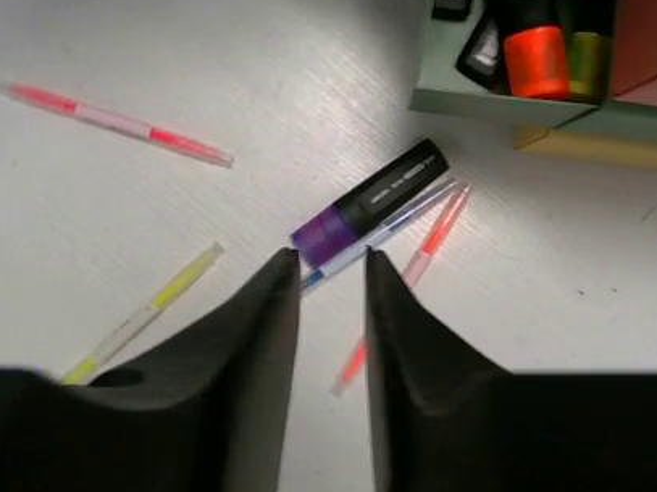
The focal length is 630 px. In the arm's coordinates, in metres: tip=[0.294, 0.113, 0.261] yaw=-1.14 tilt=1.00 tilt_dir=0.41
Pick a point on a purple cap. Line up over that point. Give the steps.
Purple cap: at (320, 239)
Where the gripper would land: (333, 264)
Offset right in the image ~ -0.009 m
Offset up in the image ~ 0.015 m
Image right, in the arm's axes = (cos(yaw), sin(yaw)) = (cos(-1.14), sin(-1.14)) = (0.418, -0.909)
Image up, in the arm's axes = (-sin(yaw), cos(yaw)) = (0.909, 0.418)
Move = offset right * image right + offset up * image up = -0.009 * (0.418, -0.909) + 0.015 * (0.909, 0.418) = (0.010, 0.014) m
Goal = tip + move = (0.294, 0.113) + (0.010, 0.014) = (0.304, 0.127) m
Distance to move = sqrt(0.010**2 + 0.014**2) = 0.017 m
Lined up before moving (within 0.02 m)? 0.017 < 0.02, so yes
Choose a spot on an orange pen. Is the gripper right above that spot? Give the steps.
Orange pen: at (420, 260)
Where the gripper would land: (333, 264)
Offset right in the image ~ 0.053 m
Offset up in the image ~ 0.003 m
Image right, in the arm's axes = (cos(yaw), sin(yaw)) = (cos(-1.14), sin(-1.14)) = (0.418, -0.909)
Image up, in the arm's axes = (-sin(yaw), cos(yaw)) = (0.909, 0.418)
Move = offset right * image right + offset up * image up = 0.053 * (0.418, -0.909) + 0.003 * (0.909, 0.418) = (0.025, -0.047) m
Goal = tip + move = (0.294, 0.113) + (0.025, -0.047) = (0.319, 0.066) m
Distance to move = sqrt(0.025**2 + (-0.047)**2) = 0.053 m
Lined up (within 0.02 m)? 0.053 >= 0.02, so no
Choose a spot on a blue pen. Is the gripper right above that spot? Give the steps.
Blue pen: at (439, 191)
Where the gripper would land: (333, 264)
Offset right in the image ~ 0.065 m
Offset up in the image ~ 0.046 m
Image right, in the arm's axes = (cos(yaw), sin(yaw)) = (cos(-1.14), sin(-1.14)) = (0.418, -0.909)
Image up, in the arm's axes = (-sin(yaw), cos(yaw)) = (0.909, 0.418)
Move = offset right * image right + offset up * image up = 0.065 * (0.418, -0.909) + 0.046 * (0.909, 0.418) = (0.069, -0.040) m
Goal = tip + move = (0.294, 0.113) + (0.069, -0.040) = (0.363, 0.073) m
Distance to move = sqrt(0.069**2 + (-0.040)**2) = 0.080 m
Lined up (within 0.02 m)? 0.080 >= 0.02, so no
